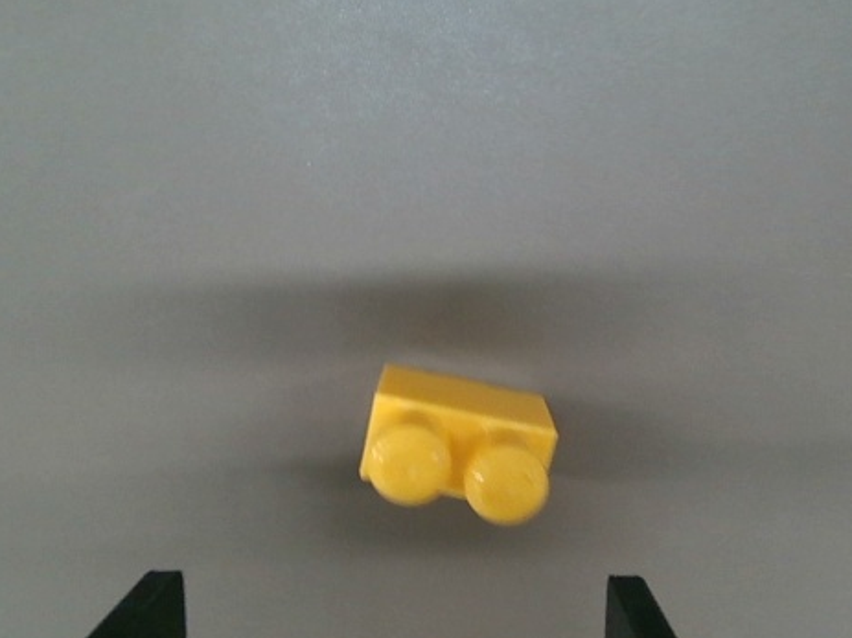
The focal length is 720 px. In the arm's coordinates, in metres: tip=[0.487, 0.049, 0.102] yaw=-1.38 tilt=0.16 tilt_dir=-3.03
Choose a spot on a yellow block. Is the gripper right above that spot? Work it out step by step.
Yellow block: at (448, 436)
Spot straight below the gripper: (413, 466)
Error right in the image ~ 0.011 m
Error up in the image ~ 0.005 m
Image right, in the arm's axes = (cos(yaw), sin(yaw)) = (cos(-1.38), sin(-1.38)) = (0.190, -0.982)
Image up, in the arm's axes = (-sin(yaw), cos(yaw)) = (0.982, 0.190)
Move = error right * image right + error up * image up = 0.011 * (0.190, -0.982) + 0.005 * (0.982, 0.190) = (0.007, -0.010) m
Target = tip + move = (0.487, 0.049) + (0.007, -0.010) = (0.494, 0.039) m
Length of the move = sqrt(0.007**2 + (-0.010)**2) = 0.012 m
Lined up (within 0.02 m)? 0.012 < 0.02, so yes
